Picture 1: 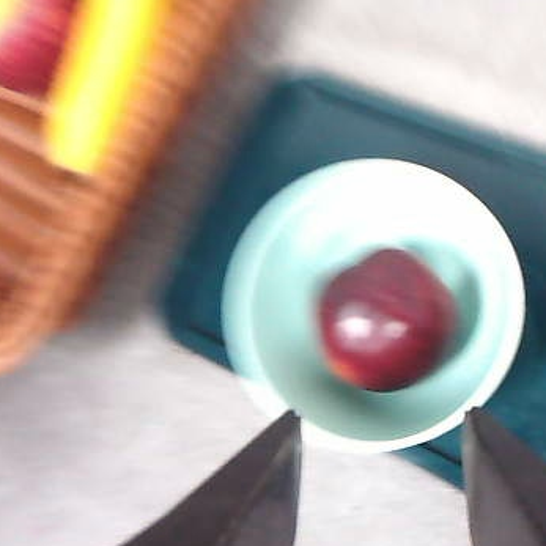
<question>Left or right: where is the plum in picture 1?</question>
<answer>Right.</answer>
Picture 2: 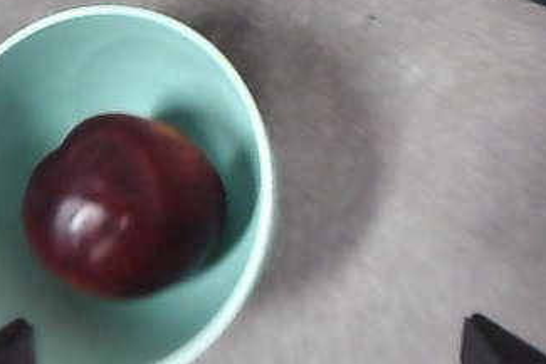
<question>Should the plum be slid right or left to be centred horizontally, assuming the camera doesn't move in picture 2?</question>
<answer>Right.</answer>
